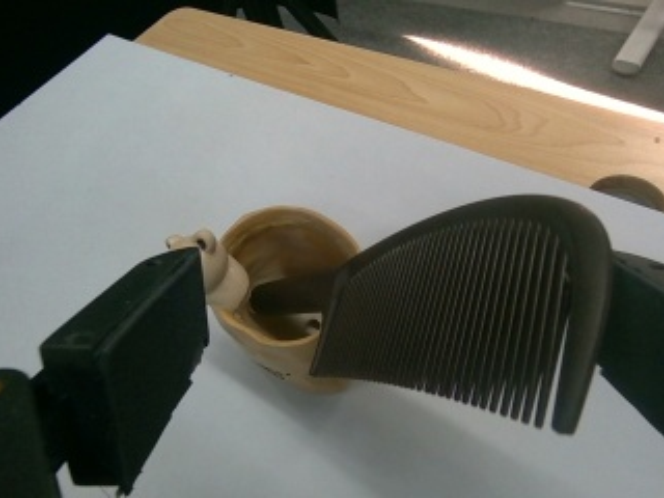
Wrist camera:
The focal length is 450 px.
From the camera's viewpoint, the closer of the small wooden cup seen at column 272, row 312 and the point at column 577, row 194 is the small wooden cup seen at column 272, row 312.
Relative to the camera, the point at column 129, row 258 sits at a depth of 332 millimetres.
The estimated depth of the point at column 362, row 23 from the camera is 1545 millimetres.
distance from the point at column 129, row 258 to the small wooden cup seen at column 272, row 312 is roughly 162 millimetres
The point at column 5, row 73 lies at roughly 1008 millimetres from the camera.
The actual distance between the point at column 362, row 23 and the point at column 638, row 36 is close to 841 millimetres.
